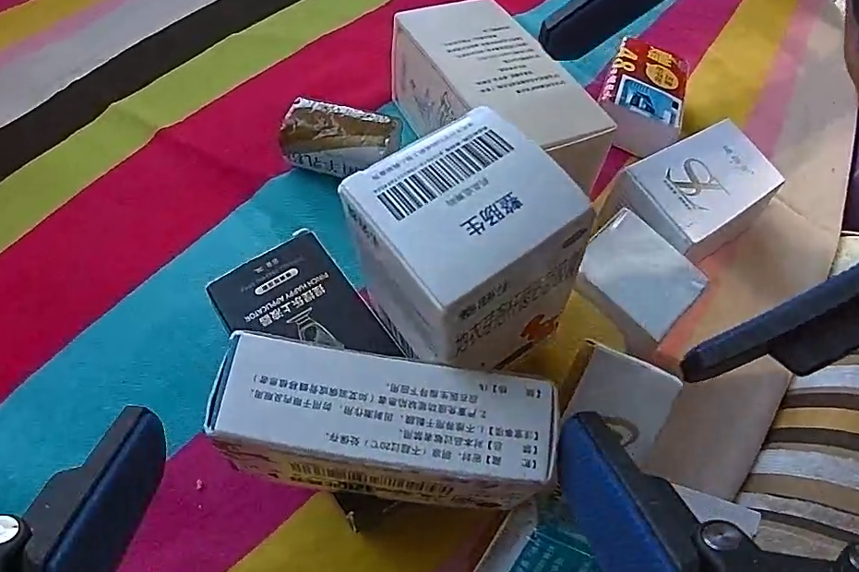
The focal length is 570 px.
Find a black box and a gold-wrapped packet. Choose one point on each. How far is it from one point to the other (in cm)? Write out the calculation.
Black box: at (293, 292), depth ≈ 16.7 cm
Gold-wrapped packet: at (329, 138), depth ≈ 22.4 cm
Gap in the image plane ≈ 5.9 cm
Depth gap = 22.4 - 16.7 = 5.7 cm
Distance = sqrt(gap in the image plane^2 + depth gap^2) = sqrt(5.9^2 + 5.7^2) = 8.2 cm
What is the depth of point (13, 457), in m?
0.172
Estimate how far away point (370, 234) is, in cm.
11.7
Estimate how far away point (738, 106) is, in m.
0.280
